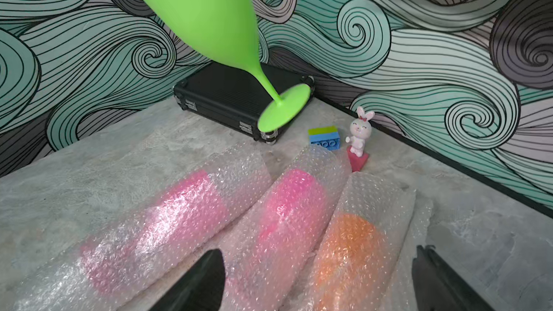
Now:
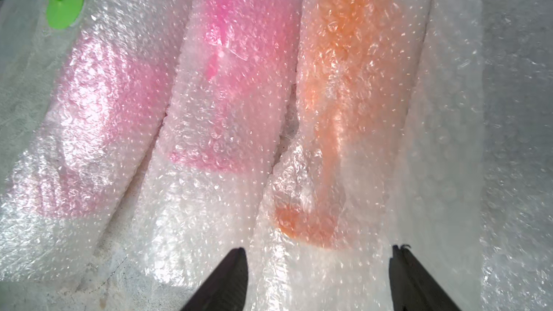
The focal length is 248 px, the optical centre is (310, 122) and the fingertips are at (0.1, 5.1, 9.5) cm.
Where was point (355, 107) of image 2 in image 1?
[350, 290]
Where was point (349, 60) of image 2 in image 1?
[353, 258]
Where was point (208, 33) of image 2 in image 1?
[278, 207]
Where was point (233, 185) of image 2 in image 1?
out of view
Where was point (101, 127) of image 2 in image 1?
[174, 230]
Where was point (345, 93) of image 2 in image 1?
[346, 278]
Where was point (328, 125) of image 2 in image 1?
[332, 295]
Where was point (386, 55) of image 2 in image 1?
[373, 265]
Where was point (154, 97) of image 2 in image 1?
[214, 225]
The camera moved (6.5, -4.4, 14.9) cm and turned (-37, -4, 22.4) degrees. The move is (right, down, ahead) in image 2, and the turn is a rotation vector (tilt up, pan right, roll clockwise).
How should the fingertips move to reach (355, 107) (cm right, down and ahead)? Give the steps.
Match in image 1: (350, 290)
Lens distortion: small, but non-square pixels can throw off triangulation
Estimated depth ~ 17.8 cm
Right of the camera = (x - centre x) * depth / focal length = (355 - 310) * 17.8 / 248 = 3.2 cm
Down from the camera = (y - centre y) * depth / focal length = (107 - 122) * 17.8 / 248 = -1.1 cm
Offset = (right, down, depth) - fingertips = (3.2, -1.1, 17.8) - (0.1, 5.1, 9.5) = (3.1, -6.2, 8.3) cm
Would closing now pinch that exact spot? no
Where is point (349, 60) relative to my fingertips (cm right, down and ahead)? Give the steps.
Match in image 1: (353, 258)
Lens distortion: small
With the camera's turn undone = (353, 258) rotated by (37, 4, -22.4) degrees = (381, 63)
Disparity in x = 381 - 349 = 32 px
Pixels from centre = 381 - 310 = 71 px
Depth = (focal length * move right - pixels from centre * move ahead) / disparity = (248 * 6.5 - 71 * 14.9) / 32 = (1612 - 1057.9) / 32 = 554.1 / 32 = 17.3 cm
Right of the camera ~ 2.7 cm
Down from the camera ~ -4.0 cm
Offset = (right, down, depth) - fingertips = (2.7, -4.0, 17.3) - (0.1, 5.1, 9.5) = (2.6, -9.1, 7.8) cm
Would closing now pinch that exact spot? no
